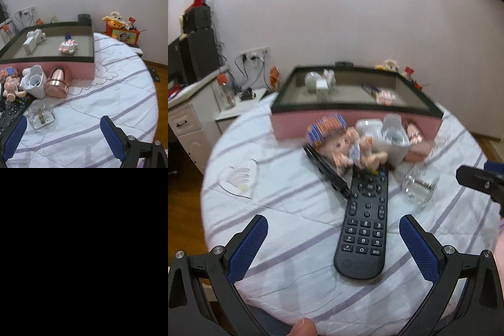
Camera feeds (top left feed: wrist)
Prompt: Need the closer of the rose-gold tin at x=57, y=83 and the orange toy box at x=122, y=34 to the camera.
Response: the rose-gold tin

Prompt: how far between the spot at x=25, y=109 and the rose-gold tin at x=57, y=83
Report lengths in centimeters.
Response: 8.5 cm

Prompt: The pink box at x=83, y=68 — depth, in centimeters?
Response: 21.3 cm

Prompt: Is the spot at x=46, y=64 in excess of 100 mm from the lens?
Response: yes

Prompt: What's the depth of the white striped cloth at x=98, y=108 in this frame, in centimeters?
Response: 18.9 cm

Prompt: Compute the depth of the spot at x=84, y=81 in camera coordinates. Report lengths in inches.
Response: 9.1 in

